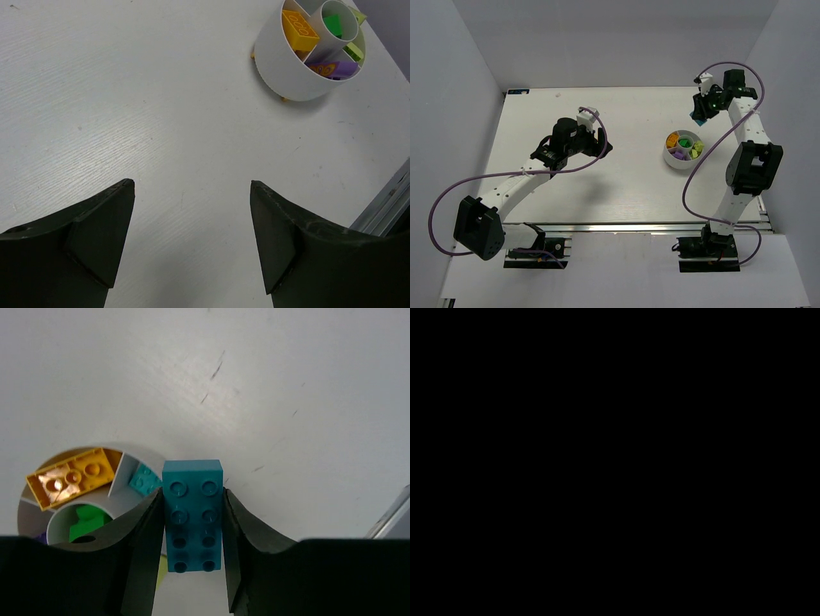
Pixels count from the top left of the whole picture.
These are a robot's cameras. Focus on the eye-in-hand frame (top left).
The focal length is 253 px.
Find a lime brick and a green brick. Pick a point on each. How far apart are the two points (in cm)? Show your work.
Lime brick: pixel (353, 51), depth: about 35.8 cm
Green brick: pixel (332, 24), depth: about 33.6 cm
Offset in the image plane: about 5.0 cm
Depth offset = 35.8 - 33.6 = 2.2 cm
Straight-line distance = sqrt(offset in the image plane^2 + depth offset^2) = sqrt(5.0^2 + 2.2^2) = 5.5 cm
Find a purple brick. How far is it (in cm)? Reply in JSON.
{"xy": [336, 67], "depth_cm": 31.8}
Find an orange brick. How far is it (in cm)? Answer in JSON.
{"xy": [300, 29], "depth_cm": 32.3}
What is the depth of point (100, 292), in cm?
10.2
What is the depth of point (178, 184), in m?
0.338
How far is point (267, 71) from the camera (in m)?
0.379
